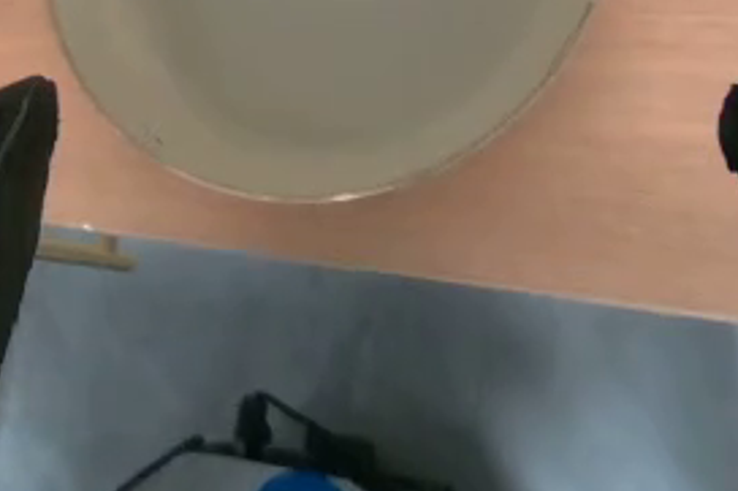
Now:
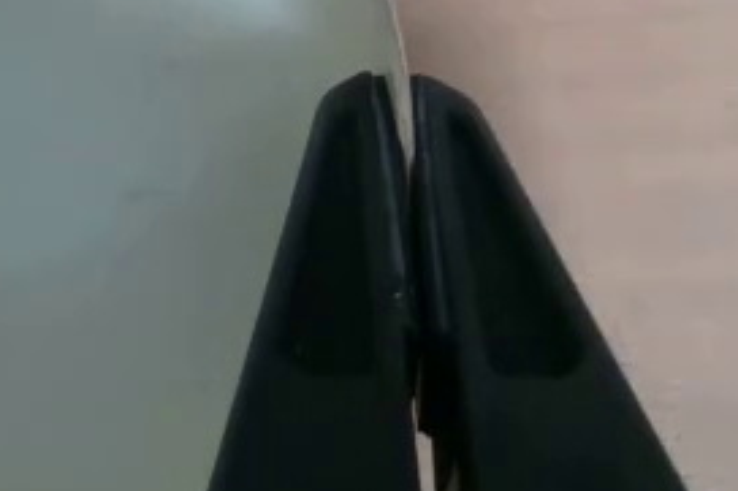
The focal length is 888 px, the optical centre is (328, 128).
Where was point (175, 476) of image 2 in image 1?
[443, 220]
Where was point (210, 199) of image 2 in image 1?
[496, 48]
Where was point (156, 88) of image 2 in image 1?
out of view
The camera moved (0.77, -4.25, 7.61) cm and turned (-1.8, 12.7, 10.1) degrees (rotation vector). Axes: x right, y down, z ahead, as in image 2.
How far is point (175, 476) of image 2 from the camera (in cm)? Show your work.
Match in image 1: (443, 220)
Lens distortion: small
Without the rotation = (443, 220) rotated by (1.8, -12.7, -10.1) degrees = (258, 187)
Shift in y = 187 - 476 = -289 px
Pixels from centre = 187 - 128 = 59 px
Depth = (focal length * move down - pixels from centre * move ahead) / shift = (888 * (-4.25) - 59 * 7.61) / (-289) = (-3774 - 448.99) / (-289) = -4222.99 / (-289) = 14.6 cm
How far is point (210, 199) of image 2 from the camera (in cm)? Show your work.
Match in image 1: (496, 48)
Lens distortion: small
Without the rotation = (496, 48) rotated by (1.8, -12.7, -10.1) degrees = (280, 11)
Shift in y = 11 - 199 = -188 px
Pixels from centre = 11 - 128 = -117 px
Depth = (focal length * move down - pixels from centre * move ahead) / shift = (888 * (-4.25) - (-117) * 7.61) / (-188) = (-3774 - (-890.37)) / (-188) = -2883.63 / (-188) = 15.3 cm
